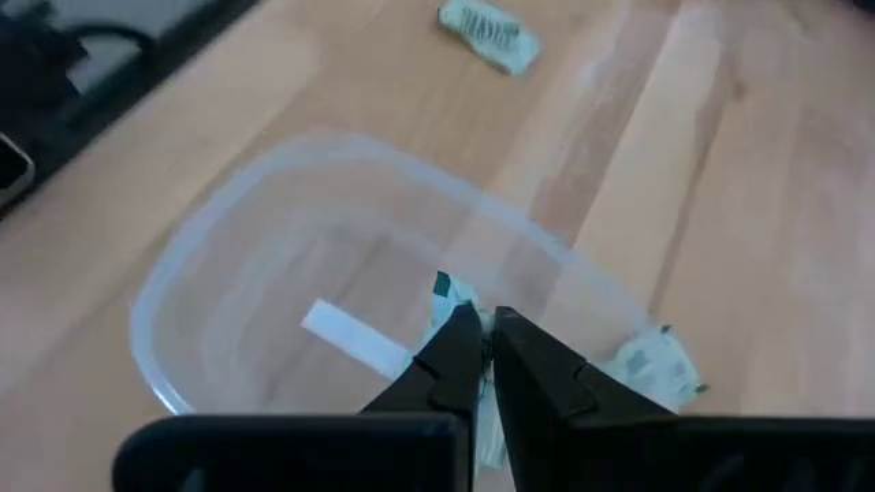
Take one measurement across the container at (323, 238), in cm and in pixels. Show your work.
True size ≈ 15.6 cm
Edge pixels: (131, 315), (540, 229)
Size in the image = √((540 − 131)² + (315 − 229)²) = 418 px
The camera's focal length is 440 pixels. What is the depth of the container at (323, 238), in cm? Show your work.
Depth = focal length × true size ÷ size in the image = 440 × 15.6 ÷ 418 = 16.4 cm
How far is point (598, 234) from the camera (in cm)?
19.8
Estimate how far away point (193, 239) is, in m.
0.158
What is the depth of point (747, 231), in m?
0.219
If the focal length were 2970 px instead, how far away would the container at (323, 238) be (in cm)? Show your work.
Depth = focal length × true size ÷ size in the image = 2970 × 15.6 ÷ 418 = 110.8 cm
